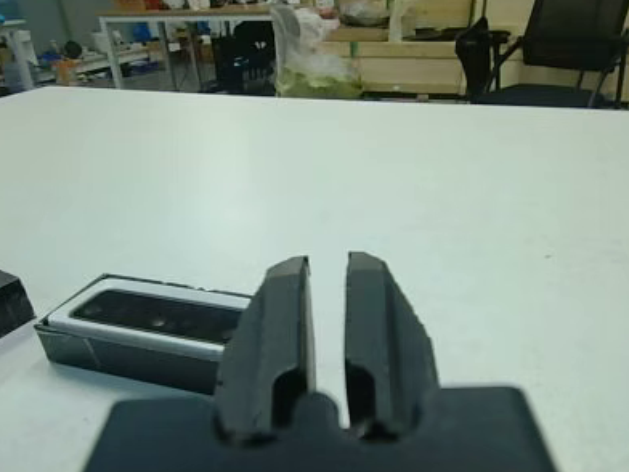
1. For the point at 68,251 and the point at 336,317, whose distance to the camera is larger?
The point at 68,251.
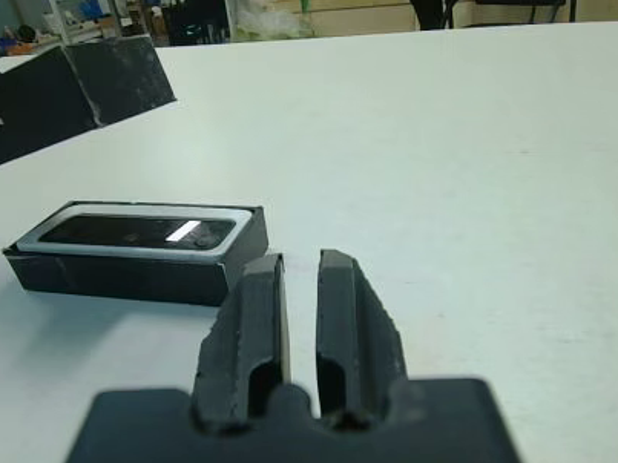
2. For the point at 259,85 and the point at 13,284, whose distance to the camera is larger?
The point at 259,85.
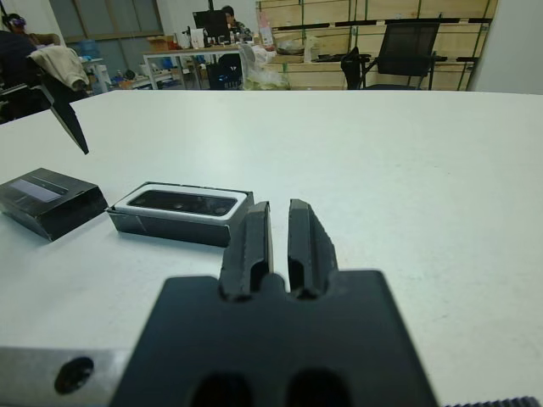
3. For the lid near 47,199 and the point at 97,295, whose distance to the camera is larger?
The lid near 47,199.
